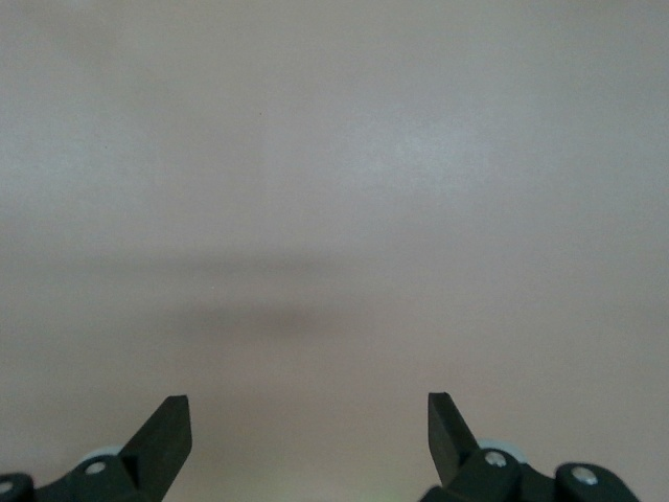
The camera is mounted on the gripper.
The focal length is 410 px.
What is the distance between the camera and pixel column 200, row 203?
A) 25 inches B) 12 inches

A

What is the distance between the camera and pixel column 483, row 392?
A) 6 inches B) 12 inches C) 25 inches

C

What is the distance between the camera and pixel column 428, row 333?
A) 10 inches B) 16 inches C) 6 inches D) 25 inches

D

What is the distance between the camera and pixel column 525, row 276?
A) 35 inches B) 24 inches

B

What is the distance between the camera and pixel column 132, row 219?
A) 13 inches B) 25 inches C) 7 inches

B

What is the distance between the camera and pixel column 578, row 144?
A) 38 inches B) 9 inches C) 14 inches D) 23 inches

D

